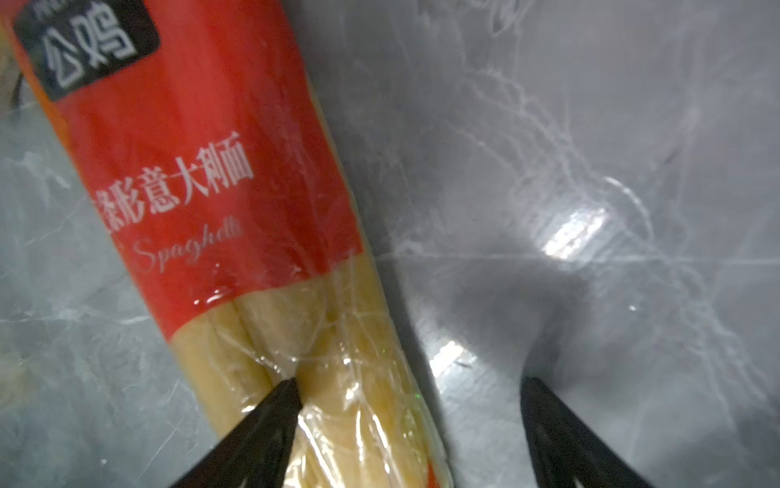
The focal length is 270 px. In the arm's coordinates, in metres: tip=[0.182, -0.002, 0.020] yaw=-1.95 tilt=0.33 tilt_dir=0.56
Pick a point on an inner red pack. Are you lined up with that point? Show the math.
Inner red pack: pixel (201, 155)
Where the gripper would land: (405, 391)
Error right in the image ≈ -0.053 m
Error up in the image ≈ 0.074 m
Image right, in the arm's axes = (cos(yaw), sin(yaw)) = (cos(-1.95), sin(-1.95)) = (-0.370, -0.929)
Image up, in the arm's axes = (-sin(yaw), cos(yaw)) = (0.929, -0.370)
Move = error right * image right + error up * image up = -0.053 * (-0.370, -0.929) + 0.074 * (0.929, -0.370) = (0.088, 0.022) m
Goal = tip + move = (0.182, -0.002) + (0.088, 0.022) = (0.270, 0.020) m
Length of the move = sqrt(0.088^2 + 0.022^2) = 0.091 m
Lined up (within 0.02 m)? 0.091 >= 0.02, so no
